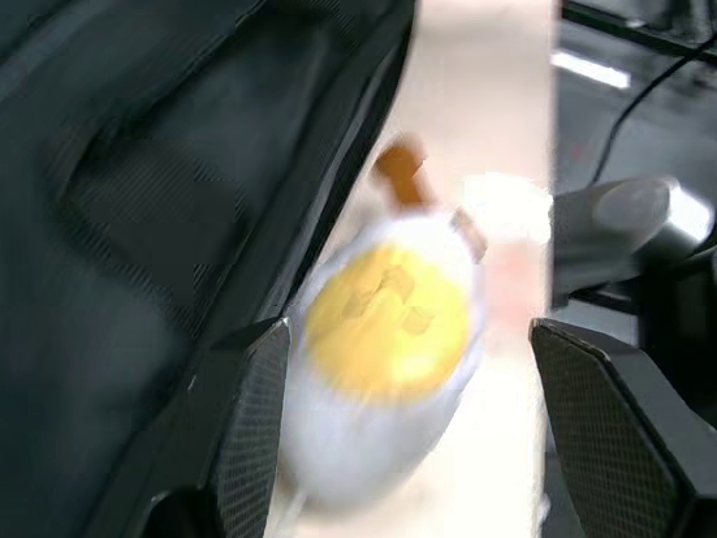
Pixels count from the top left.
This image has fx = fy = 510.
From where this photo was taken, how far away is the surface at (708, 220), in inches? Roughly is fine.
15 inches
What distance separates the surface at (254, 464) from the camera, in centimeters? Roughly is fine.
7 centimeters
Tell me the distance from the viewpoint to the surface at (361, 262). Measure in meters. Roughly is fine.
0.16 meters
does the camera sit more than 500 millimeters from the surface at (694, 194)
Nope
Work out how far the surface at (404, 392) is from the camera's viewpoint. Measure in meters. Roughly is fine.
0.14 meters
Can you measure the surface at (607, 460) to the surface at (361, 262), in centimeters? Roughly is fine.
10 centimeters
